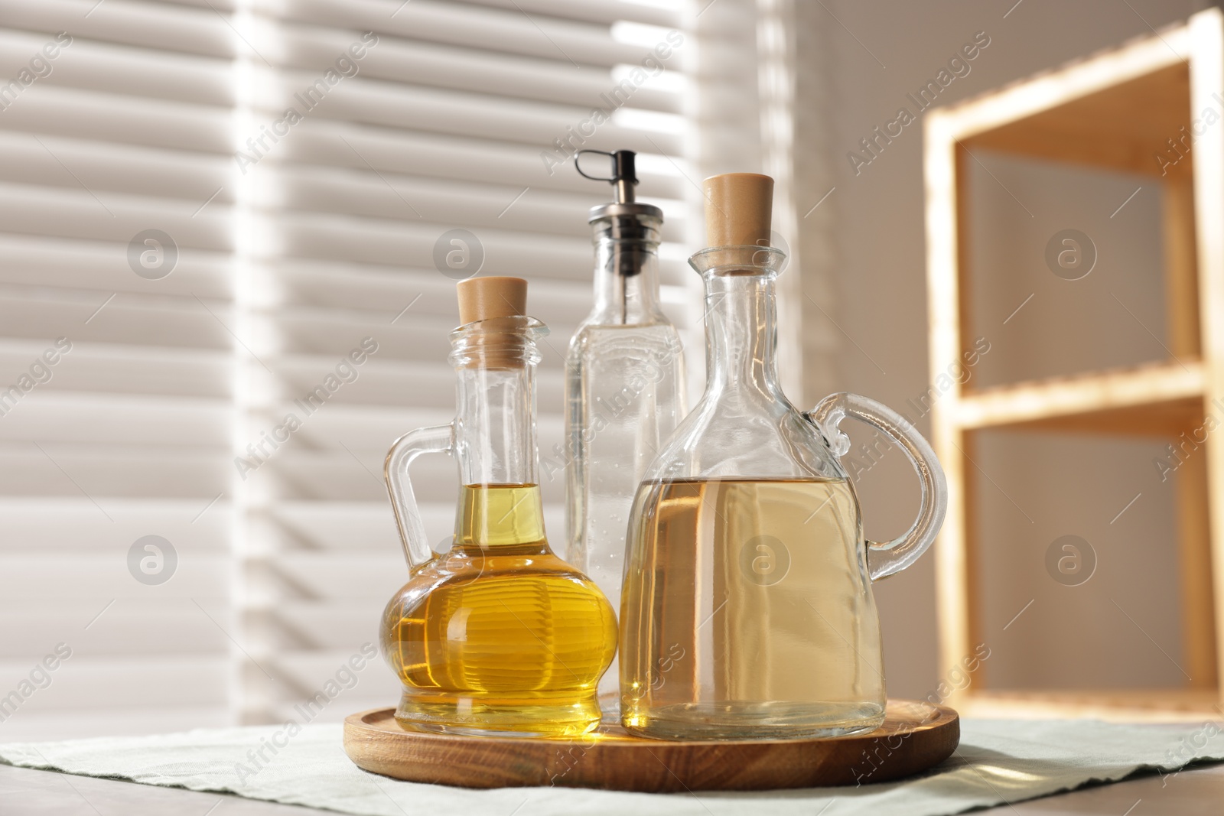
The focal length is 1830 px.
<question>Would a 8 cm slot accommodate the glass handle of vinegar jug seen at column 921, row 463 widthwise?
(a) No
(b) Yes</question>
<answer>(b)</answer>
<question>What's your best estimate of how long the glass handle of vinegar jug seen at column 921, row 463 is?
(a) 7.5 cm
(b) 18.9 cm
(c) 29.9 cm
(d) 11.9 cm</question>
<answer>(a)</answer>
<question>What's the physical length of the round wooden tray?
(a) 13.4 cm
(b) 23.6 cm</question>
<answer>(b)</answer>
<question>At what distance from the camera does the round wooden tray appear?
(a) 70.5 cm
(b) 36.8 cm</question>
<answer>(a)</answer>
<question>Where along the depth axis is the glass handle of vinegar jug seen at column 921, row 463, counting from the camera?
(a) 53.7 cm
(b) 80.0 cm</question>
<answer>(b)</answer>
